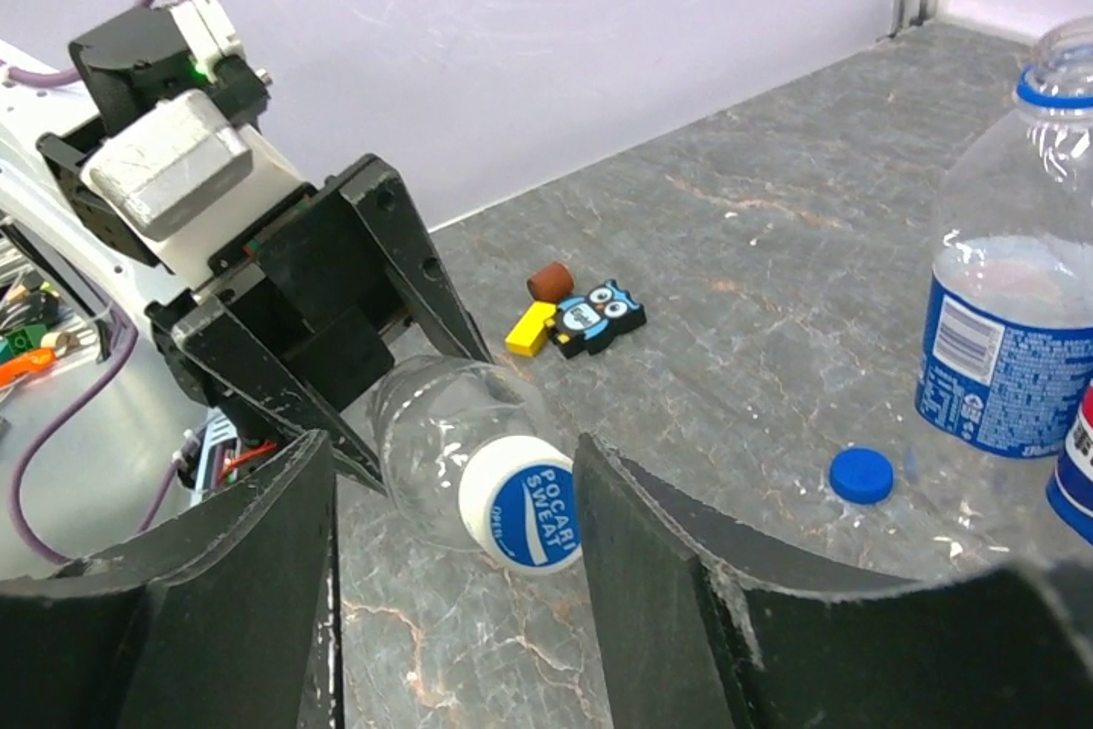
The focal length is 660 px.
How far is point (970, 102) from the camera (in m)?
0.564
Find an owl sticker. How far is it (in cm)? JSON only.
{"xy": [603, 315], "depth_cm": 50.6}
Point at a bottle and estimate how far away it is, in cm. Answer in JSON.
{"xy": [474, 459], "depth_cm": 16.9}
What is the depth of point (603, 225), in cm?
62.3
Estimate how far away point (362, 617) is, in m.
0.410
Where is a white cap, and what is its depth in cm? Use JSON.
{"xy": [513, 485], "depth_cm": 15.2}
